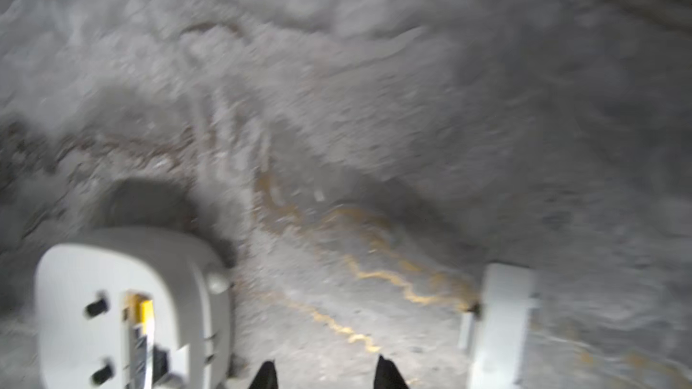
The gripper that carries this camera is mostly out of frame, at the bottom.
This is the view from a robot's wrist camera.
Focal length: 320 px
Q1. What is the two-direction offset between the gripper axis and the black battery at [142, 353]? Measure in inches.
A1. left 3.4 inches, then down 1.4 inches

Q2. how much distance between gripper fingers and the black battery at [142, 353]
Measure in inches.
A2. 4.0 inches

